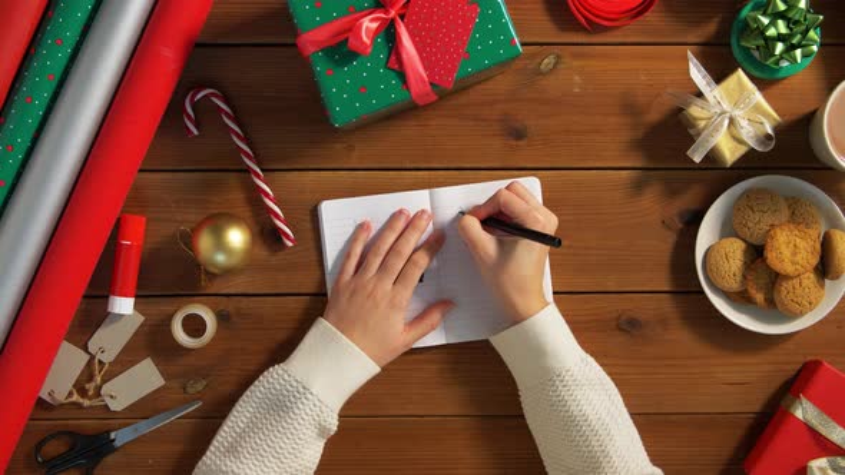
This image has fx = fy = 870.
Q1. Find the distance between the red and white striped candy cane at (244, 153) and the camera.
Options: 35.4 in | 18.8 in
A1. 35.4 in

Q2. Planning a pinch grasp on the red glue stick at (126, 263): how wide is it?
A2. 1.0 in

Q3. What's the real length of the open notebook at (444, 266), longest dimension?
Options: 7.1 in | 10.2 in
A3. 10.2 in

